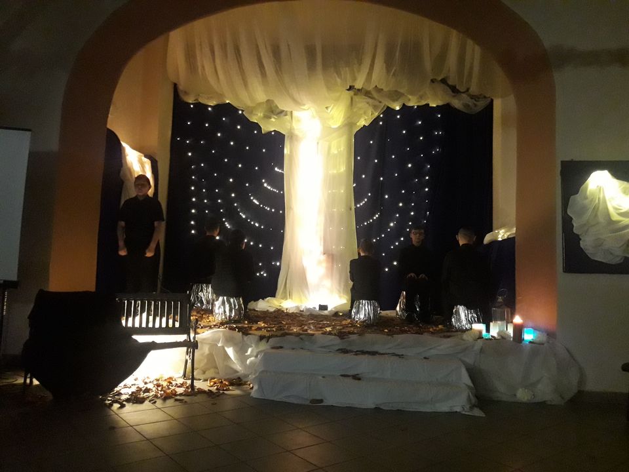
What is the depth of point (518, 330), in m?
4.569
